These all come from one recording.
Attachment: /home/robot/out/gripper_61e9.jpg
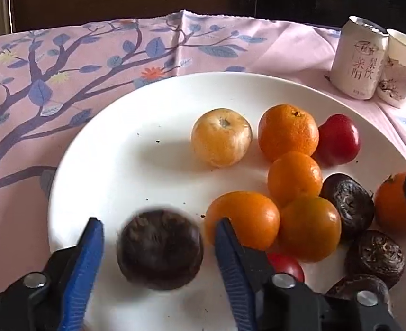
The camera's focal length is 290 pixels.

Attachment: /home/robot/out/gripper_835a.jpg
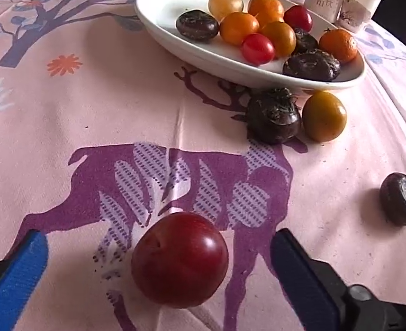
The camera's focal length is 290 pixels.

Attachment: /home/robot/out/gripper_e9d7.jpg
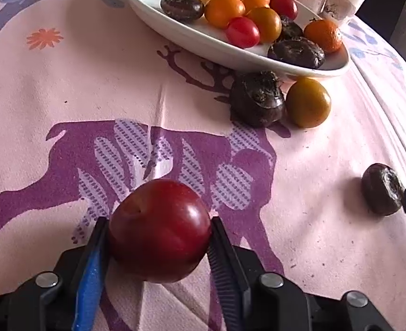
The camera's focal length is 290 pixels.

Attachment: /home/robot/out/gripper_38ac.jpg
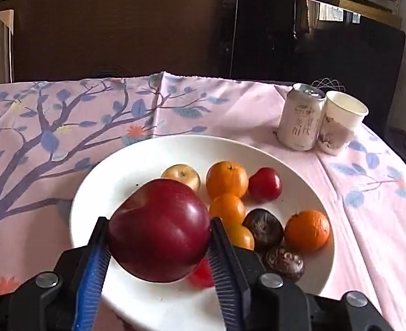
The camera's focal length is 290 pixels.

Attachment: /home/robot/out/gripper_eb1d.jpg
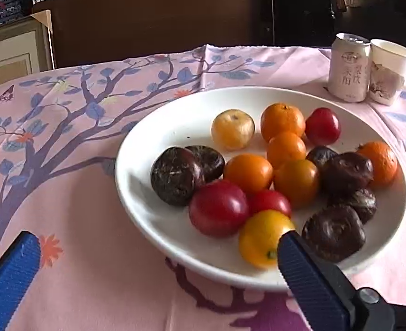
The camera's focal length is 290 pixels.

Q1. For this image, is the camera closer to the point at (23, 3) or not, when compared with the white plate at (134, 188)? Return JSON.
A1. {"estimate": false}

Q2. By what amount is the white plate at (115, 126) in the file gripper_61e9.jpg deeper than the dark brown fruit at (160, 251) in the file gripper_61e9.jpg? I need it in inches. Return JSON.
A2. {"estimate_in": 3.6}

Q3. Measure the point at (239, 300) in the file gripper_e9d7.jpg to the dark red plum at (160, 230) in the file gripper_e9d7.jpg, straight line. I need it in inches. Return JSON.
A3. {"estimate_in": 1.5}

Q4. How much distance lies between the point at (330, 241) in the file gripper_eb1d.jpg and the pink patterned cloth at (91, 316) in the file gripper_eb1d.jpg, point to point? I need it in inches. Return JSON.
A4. {"estimate_in": 6.3}

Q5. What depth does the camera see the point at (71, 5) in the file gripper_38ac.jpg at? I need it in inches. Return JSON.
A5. {"estimate_in": 34.6}

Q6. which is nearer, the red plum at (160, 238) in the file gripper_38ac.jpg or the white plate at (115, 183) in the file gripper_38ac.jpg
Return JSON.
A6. {"estimate": "red plum"}

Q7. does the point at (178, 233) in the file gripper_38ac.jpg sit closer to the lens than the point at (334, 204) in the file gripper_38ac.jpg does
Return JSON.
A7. {"estimate": true}

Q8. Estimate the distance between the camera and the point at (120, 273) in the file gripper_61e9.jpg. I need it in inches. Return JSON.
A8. {"estimate_in": 5.5}

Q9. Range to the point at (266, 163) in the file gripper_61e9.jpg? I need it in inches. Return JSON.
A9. {"estimate_in": 8.5}

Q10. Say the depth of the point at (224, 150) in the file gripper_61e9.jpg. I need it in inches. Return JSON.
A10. {"estimate_in": 7.5}

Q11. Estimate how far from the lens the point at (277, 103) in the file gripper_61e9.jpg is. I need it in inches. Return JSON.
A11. {"estimate_in": 10.0}

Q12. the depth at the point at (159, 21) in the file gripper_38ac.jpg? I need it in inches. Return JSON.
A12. {"estimate_in": 39.0}

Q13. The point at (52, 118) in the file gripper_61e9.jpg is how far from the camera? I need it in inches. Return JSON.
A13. {"estimate_in": 9.5}

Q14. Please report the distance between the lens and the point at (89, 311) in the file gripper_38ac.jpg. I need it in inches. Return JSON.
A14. {"estimate_in": 2.9}

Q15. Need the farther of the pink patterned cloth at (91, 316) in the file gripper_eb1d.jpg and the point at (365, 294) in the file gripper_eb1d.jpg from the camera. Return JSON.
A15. {"estimate": "pink patterned cloth at (91, 316) in the file gripper_eb1d.jpg"}

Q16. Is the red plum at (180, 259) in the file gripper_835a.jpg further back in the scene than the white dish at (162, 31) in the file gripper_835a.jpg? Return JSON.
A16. {"estimate": false}

